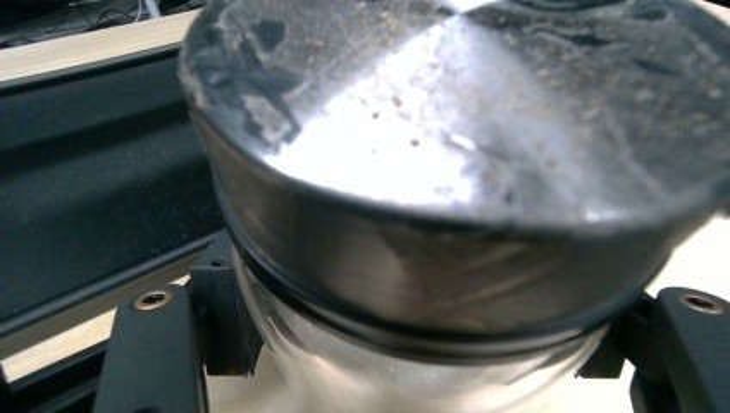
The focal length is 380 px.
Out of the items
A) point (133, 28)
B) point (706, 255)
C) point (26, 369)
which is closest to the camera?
point (26, 369)

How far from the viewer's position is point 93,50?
0.316 m

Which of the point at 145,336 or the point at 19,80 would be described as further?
the point at 19,80

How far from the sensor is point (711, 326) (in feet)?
0.212

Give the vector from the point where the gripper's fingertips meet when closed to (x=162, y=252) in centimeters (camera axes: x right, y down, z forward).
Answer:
(-9.7, 1.2, 4.7)

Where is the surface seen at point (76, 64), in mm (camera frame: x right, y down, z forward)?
(-229, -113, 294)

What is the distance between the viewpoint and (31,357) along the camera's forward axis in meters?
0.142

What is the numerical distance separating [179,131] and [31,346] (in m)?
0.123

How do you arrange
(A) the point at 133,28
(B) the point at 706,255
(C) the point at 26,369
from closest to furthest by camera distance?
(C) the point at 26,369 → (B) the point at 706,255 → (A) the point at 133,28

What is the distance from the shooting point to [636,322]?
7.3 cm

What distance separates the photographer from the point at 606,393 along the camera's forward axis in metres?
0.114

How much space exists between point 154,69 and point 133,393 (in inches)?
10.61

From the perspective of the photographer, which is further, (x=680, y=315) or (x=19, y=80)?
(x=19, y=80)

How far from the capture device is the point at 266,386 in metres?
0.125

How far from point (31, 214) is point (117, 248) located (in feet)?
0.179

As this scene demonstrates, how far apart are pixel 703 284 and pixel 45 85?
39.2 centimetres

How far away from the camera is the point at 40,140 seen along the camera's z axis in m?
0.211

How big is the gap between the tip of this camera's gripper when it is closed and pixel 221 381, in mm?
78

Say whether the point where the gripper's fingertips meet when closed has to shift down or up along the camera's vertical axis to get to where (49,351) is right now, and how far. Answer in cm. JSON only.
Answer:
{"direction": "down", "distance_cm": 4.9}

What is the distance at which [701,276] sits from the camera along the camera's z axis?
16.8cm

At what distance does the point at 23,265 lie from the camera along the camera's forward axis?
0.157m

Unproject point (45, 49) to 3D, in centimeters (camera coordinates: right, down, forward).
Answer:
(-27.5, -13.6, 32.0)

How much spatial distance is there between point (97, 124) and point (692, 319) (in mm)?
275

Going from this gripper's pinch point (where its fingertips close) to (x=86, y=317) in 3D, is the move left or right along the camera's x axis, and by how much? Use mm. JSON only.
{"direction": "left", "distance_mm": 123}

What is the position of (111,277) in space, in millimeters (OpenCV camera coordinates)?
(-106, 30, 154)

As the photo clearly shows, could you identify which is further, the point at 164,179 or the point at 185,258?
the point at 164,179

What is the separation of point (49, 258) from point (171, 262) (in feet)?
0.172
